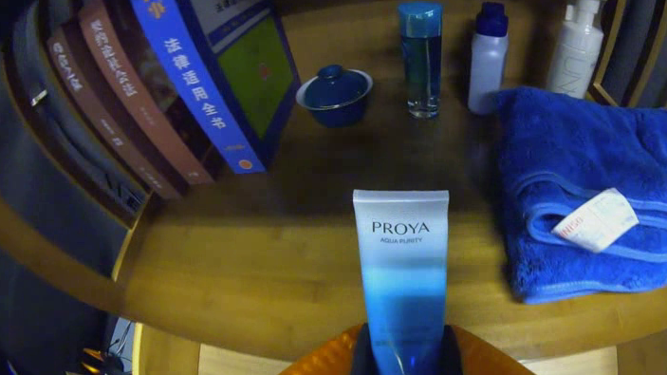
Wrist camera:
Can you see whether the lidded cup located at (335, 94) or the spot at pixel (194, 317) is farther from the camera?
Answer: The lidded cup located at (335, 94)
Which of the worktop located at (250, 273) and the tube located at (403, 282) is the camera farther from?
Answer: The worktop
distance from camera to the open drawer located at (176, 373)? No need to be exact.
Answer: 27 centimetres
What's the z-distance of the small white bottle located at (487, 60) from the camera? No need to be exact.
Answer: 24 centimetres
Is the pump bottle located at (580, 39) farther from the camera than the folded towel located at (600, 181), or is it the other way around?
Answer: The pump bottle
